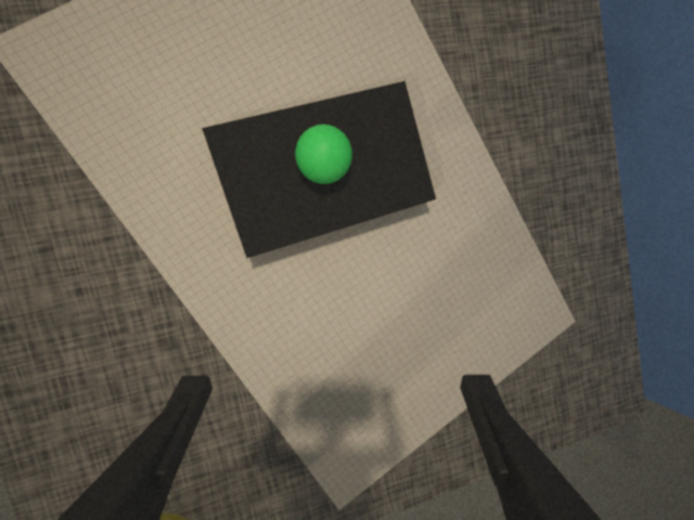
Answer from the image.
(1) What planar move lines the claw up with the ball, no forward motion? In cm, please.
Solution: Left 1.9 cm, up 2.8 cm
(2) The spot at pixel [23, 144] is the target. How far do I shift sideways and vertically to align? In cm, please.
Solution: Left 33.3 cm, up 2.9 cm
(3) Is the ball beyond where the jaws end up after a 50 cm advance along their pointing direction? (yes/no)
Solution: No
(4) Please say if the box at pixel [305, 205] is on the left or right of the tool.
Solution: Left
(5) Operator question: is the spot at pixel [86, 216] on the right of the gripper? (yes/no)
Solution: No
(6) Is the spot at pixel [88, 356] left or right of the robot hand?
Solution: Left
